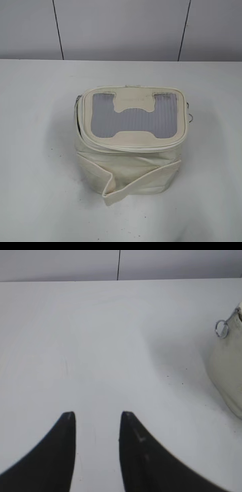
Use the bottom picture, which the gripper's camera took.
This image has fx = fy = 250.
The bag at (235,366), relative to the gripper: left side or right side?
right
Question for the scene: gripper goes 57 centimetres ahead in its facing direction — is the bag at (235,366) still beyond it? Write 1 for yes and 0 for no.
0
